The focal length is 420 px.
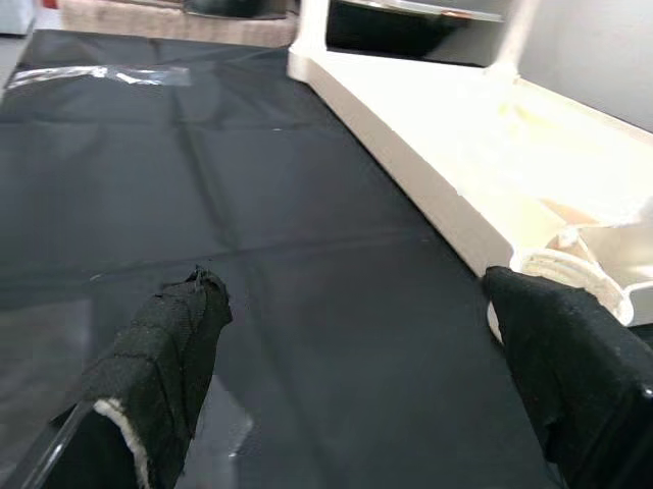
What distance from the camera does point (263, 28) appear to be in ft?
3.177

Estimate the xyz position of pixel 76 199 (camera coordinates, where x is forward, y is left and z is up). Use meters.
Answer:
(0.245, 0.151, 0.029)

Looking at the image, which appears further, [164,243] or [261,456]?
[164,243]

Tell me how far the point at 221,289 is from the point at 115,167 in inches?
9.02

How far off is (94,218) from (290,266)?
115mm

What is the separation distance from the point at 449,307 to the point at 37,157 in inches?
11.07

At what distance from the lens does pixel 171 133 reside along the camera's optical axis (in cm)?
33.6

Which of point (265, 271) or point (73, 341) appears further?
point (265, 271)

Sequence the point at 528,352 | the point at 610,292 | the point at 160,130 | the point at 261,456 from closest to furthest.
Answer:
the point at 528,352, the point at 261,456, the point at 610,292, the point at 160,130

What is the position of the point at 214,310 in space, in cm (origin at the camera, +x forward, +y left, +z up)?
(9.1, 2.5, -1.4)

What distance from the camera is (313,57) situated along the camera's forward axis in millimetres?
514

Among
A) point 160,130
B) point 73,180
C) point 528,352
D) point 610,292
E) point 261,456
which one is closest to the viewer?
point 528,352

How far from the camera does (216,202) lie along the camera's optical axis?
0.869 feet

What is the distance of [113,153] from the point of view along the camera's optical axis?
0.968ft

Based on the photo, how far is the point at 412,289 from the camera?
0.736ft

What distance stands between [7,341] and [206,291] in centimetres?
12.8

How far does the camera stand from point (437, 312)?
0.698 feet

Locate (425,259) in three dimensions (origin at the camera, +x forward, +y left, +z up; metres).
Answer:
(0.249, -0.058, -0.007)

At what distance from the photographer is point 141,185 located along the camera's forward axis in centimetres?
26.6

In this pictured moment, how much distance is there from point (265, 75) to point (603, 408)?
0.539 meters

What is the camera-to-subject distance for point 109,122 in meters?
0.336

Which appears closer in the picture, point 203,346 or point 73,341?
point 203,346

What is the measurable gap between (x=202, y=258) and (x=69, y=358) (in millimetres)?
77
